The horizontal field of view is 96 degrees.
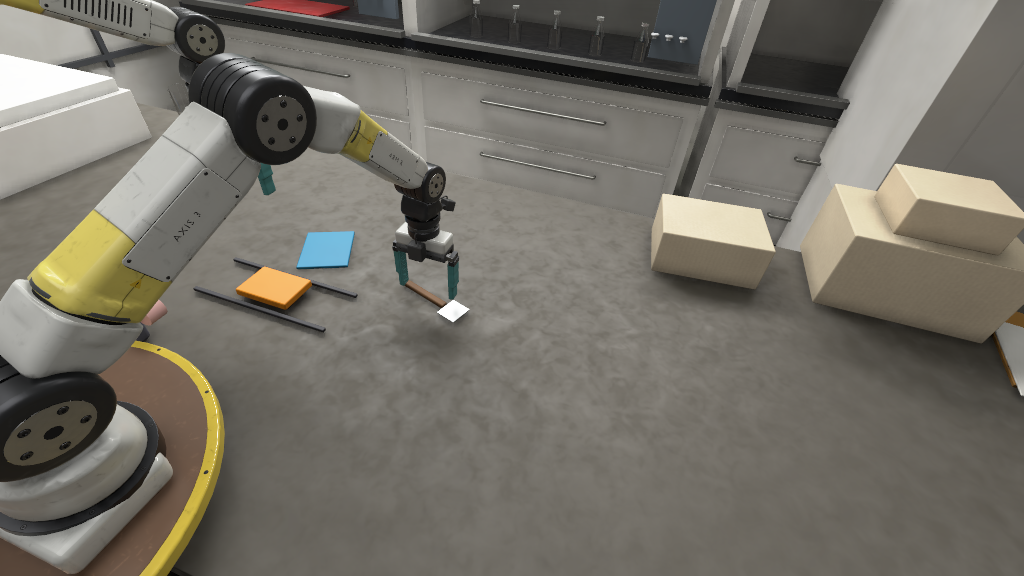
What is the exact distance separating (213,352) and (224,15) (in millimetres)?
2703

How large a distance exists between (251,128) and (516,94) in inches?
83.07

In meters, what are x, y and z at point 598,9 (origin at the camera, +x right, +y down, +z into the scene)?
(0.504, -1.624, 2.699)

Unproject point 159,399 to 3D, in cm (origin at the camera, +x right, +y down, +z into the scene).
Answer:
(-54.6, 17.3, 71.7)

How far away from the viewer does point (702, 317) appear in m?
1.07

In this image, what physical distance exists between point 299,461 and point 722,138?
2.23 metres

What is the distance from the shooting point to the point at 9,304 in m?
0.45

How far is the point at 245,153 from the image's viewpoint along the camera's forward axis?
521 millimetres

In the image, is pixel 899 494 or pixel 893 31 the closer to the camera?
pixel 899 494

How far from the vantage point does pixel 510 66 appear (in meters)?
2.33

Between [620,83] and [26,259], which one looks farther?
[620,83]

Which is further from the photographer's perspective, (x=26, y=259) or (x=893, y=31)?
(x=893, y=31)

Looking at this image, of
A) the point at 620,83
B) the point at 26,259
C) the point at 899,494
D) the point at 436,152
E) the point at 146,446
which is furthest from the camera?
the point at 436,152

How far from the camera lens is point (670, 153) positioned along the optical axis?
233.5 centimetres

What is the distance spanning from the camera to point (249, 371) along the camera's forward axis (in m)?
0.88

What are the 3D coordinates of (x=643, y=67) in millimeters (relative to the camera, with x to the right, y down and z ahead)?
(610, -1023, 2146)

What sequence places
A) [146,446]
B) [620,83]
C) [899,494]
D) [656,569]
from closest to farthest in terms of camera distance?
[146,446], [656,569], [899,494], [620,83]

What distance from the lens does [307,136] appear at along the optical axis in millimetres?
565

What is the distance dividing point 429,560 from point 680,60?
2161 mm

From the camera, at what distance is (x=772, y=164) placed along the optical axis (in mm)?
2207

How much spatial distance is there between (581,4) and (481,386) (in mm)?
2639

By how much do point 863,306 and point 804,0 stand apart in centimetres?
209.0

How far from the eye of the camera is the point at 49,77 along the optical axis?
1.43 meters
